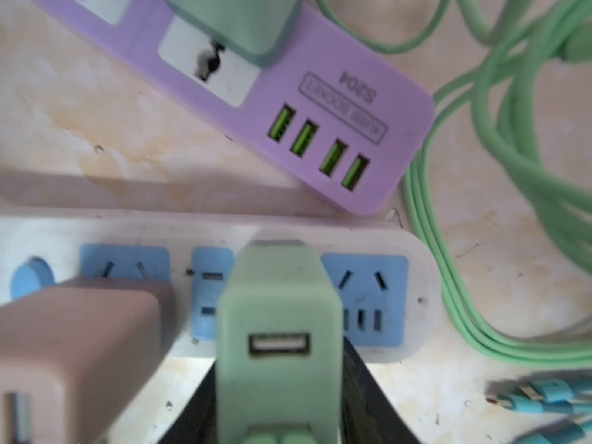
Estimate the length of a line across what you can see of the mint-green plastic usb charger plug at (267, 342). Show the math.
Real size: about 2.5 cm
Opposite edges: (217, 342), (342, 342)
Apparent size = 342 - 217 = 125 px
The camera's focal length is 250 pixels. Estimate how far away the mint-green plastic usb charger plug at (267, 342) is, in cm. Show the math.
Depth = focal length * real size / apparent size = 250 * 2.5 / 125 = 5.0 cm
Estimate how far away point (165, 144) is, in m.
0.119
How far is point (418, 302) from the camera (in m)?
0.098
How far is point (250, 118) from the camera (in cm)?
8.9
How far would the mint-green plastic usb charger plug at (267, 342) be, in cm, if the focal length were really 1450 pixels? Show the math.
Depth = focal length * real size / apparent size = 1450 * 2.5 / 125 = 29.0 cm
